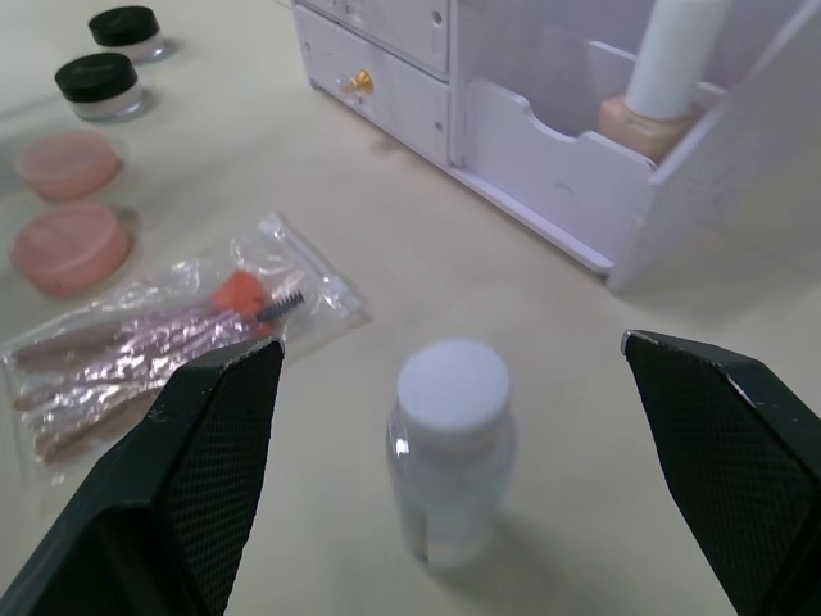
Question: If you're looking at the white cap at column 454, row 381 in the image and want to look at the round pink sponge at column 69, row 249 next, which way do you shift your gaze, right or left? Format: JSON
Answer: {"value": "left"}

Question: If a card slides sideways across the lens and the gold knob at column 361, row 84 is still visible after the round pink sponge at column 69, row 249 is hidden, which side did the card come from, left or right? Format: JSON
Answer: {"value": "left"}

Question: Using a heat-style depth colormap where near is light and far is dark, would the white cap at column 454, row 381 or the round pink sponge at column 69, row 249 be the lighter patch? Answer the round pink sponge at column 69, row 249 or the white cap at column 454, row 381. Format: JSON
Answer: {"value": "the white cap"}

